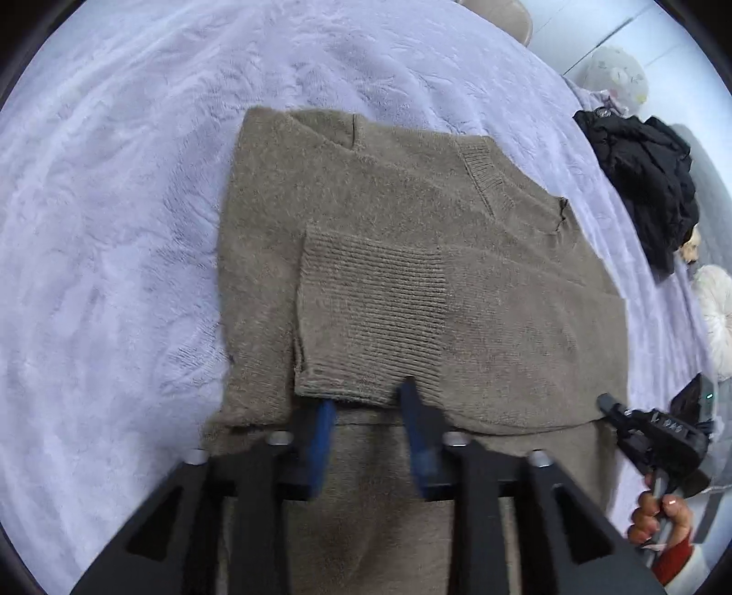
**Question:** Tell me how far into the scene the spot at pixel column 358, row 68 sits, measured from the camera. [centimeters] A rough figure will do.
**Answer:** 19

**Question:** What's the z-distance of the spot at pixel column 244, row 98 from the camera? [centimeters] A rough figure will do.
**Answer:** 14

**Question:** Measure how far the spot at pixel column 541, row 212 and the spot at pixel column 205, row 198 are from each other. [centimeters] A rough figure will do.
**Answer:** 27

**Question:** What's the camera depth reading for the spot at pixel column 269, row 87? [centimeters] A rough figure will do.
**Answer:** 15

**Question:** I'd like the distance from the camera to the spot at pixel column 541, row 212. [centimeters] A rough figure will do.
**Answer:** 22

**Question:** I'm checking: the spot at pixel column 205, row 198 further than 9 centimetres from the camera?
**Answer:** yes

